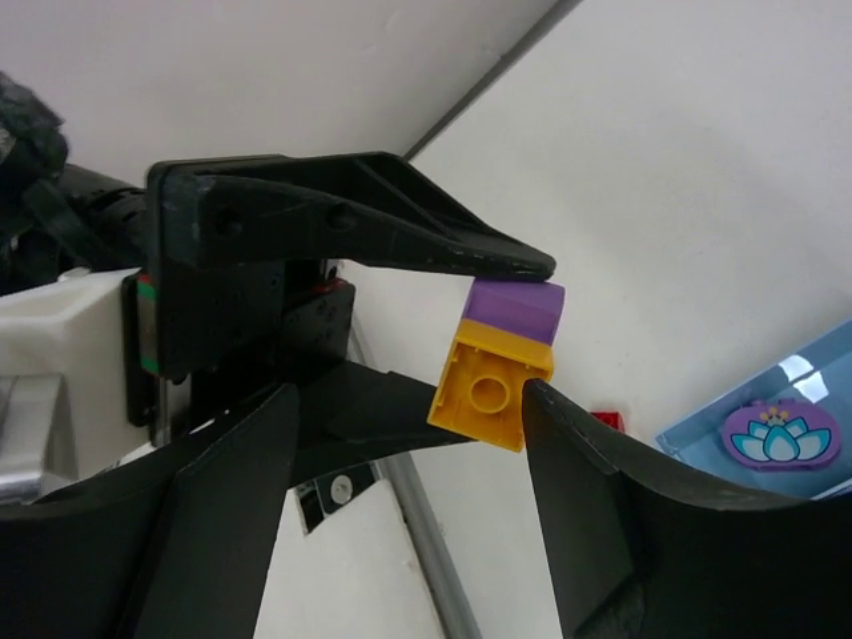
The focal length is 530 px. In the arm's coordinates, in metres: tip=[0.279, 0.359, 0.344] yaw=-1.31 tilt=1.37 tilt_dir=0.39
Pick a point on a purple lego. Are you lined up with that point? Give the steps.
Purple lego: at (525, 309)
Spot straight below the gripper: (461, 415)
Offset right in the image ≈ 0.025 m
Offset up in the image ≈ 0.032 m
Image right, in the arm's axes = (cos(yaw), sin(yaw)) = (cos(-1.31), sin(-1.31)) = (0.258, -0.966)
Image up, in the arm's axes = (-sin(yaw), cos(yaw)) = (0.966, 0.258)
Move = offset right × image right + offset up × image up = 0.025 × (0.258, -0.966) + 0.032 × (0.966, 0.258) = (0.037, -0.016) m
Target = tip + move = (0.279, 0.359) + (0.037, -0.016) = (0.316, 0.343) m
Length of the move = √(0.037² + (-0.016)²) = 0.040 m
Lined up (within 0.02 m)? 0.040 ≥ 0.02, so no
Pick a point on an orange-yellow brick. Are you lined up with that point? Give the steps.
Orange-yellow brick: at (489, 365)
Spot straight below the gripper: (461, 415)
Offset right in the image ≈ 0.013 m
Offset up in the image ≈ 0.013 m
Image right, in the arm's axes = (cos(yaw), sin(yaw)) = (cos(-1.31), sin(-1.31)) = (0.258, -0.966)
Image up, in the arm's axes = (-sin(yaw), cos(yaw)) = (0.966, 0.258)
Move = offset right × image right + offset up × image up = 0.013 × (0.258, -0.966) + 0.013 × (0.966, 0.258) = (0.016, -0.009) m
Target = tip + move = (0.279, 0.359) + (0.016, -0.009) = (0.295, 0.350) m
Length of the move = √(0.016² + (-0.009)²) = 0.018 m
Lined up (within 0.02 m)? 0.018 < 0.02, so yes
